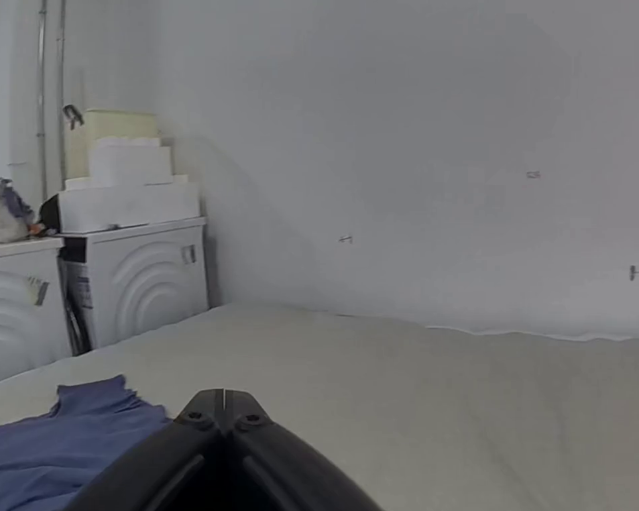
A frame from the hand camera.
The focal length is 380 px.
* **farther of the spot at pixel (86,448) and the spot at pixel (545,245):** the spot at pixel (545,245)
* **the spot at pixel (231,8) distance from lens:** 56.2 in
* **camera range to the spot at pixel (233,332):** 45.0 in
